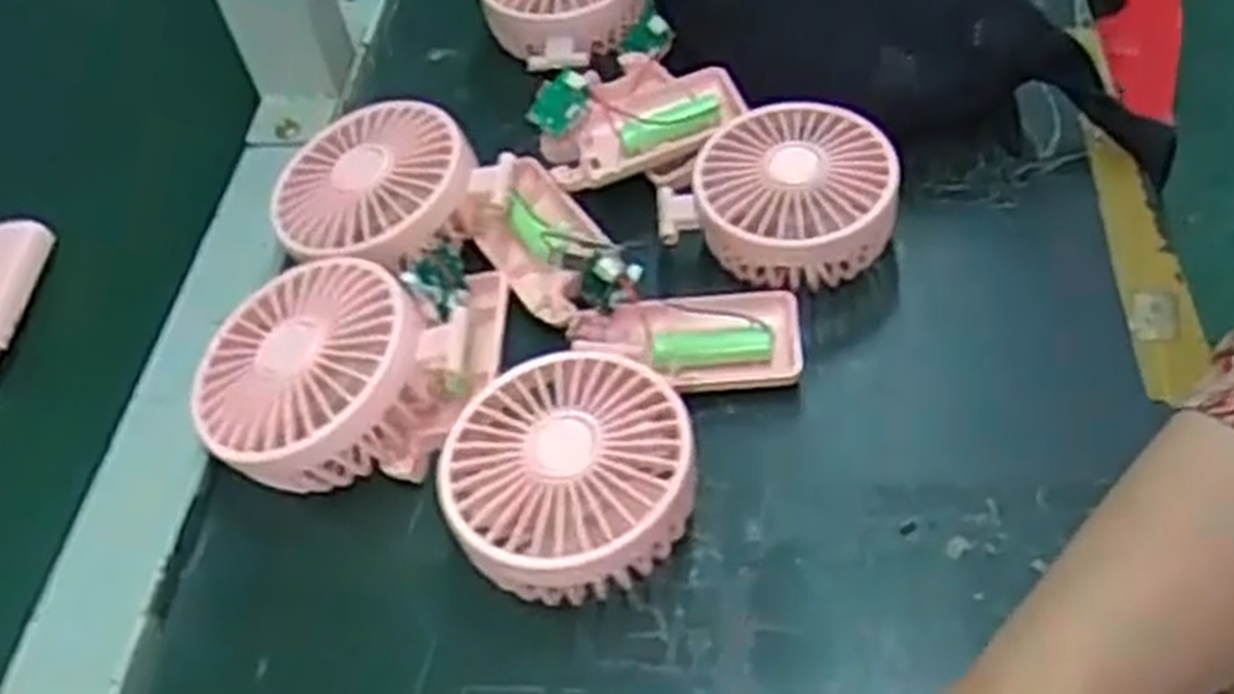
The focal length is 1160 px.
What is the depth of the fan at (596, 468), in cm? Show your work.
Endpoints: (764, 291), (539, 602)
Real size ~ 14.5 cm
Size in the image = sqrt((764 - 539)**2 + (602 - 291)**2) = 384 px
Distance = focal length * real size / size in the image = 1160 * 14.5 / 384 = 43.8 cm
